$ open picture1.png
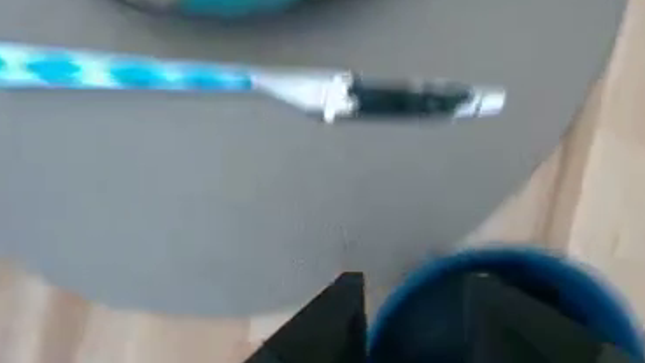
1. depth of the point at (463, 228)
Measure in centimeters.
24.2 centimeters.
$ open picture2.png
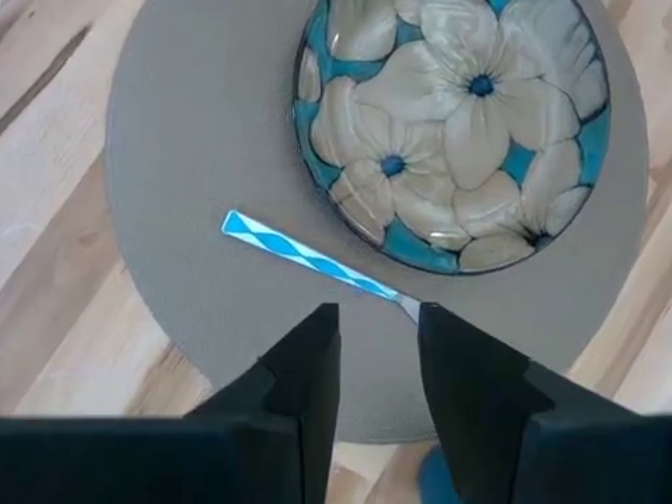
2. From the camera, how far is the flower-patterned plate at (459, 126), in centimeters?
30.4 centimeters.
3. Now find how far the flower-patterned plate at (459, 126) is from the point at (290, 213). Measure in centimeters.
12.8 centimeters.
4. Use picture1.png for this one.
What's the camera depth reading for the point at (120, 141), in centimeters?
26.1 centimeters.
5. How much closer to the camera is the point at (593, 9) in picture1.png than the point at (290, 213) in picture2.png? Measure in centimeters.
4.9 centimeters.
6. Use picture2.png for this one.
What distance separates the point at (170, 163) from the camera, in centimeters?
27.5 centimeters.
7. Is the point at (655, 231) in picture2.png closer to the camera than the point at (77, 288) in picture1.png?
No.
